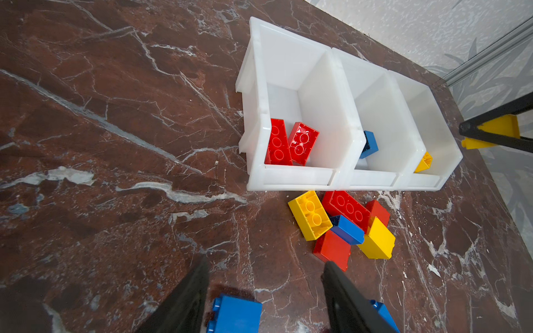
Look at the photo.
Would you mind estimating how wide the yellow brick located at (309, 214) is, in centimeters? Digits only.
3.7

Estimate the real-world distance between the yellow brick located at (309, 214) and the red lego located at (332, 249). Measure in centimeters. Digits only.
4.5

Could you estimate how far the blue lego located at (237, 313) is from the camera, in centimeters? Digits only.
16.5

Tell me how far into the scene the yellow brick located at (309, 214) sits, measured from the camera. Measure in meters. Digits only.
0.233

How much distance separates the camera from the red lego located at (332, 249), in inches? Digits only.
8.8

